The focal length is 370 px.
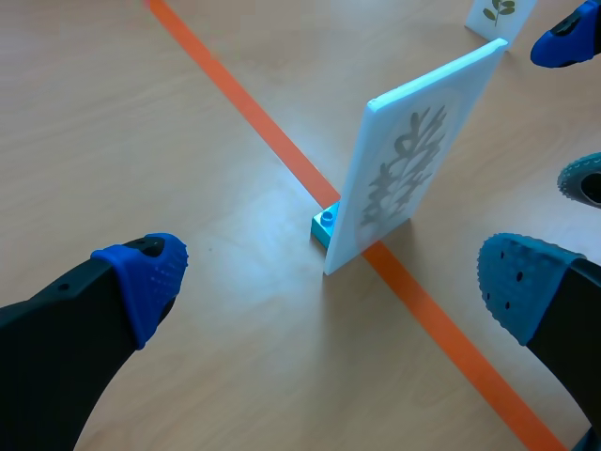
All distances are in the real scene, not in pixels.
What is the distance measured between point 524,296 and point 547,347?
0.039 ft

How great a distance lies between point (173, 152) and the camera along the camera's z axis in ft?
0.984

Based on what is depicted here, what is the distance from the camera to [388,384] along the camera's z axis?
0.231 metres

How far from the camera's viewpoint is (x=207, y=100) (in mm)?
328

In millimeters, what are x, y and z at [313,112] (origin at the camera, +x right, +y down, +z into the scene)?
(9, -108, 330)

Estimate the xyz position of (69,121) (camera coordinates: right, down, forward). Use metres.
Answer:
(-0.197, -0.093, 0.307)

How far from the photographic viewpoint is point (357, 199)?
19.4 centimetres

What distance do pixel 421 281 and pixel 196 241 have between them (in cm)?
16.4

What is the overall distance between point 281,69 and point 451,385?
0.995ft

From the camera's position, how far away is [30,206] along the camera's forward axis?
0.269 meters

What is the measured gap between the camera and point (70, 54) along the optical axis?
342 mm

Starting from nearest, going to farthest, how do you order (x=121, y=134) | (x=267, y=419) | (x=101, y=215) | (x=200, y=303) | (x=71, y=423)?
(x=71, y=423)
(x=267, y=419)
(x=200, y=303)
(x=101, y=215)
(x=121, y=134)

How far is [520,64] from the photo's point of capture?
38.0cm

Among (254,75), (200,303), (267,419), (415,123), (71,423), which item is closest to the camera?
(71,423)

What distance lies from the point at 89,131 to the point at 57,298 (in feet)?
0.935

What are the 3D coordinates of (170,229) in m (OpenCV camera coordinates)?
(-0.097, -0.002, 0.269)

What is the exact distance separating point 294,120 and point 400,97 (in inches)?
7.44

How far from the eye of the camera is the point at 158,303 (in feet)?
0.320

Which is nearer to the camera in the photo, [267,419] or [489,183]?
[267,419]

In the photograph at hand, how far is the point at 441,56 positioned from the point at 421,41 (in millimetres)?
29

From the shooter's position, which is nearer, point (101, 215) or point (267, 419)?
point (267, 419)

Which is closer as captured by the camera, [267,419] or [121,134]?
[267,419]

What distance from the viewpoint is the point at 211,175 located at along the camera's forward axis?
0.292 metres
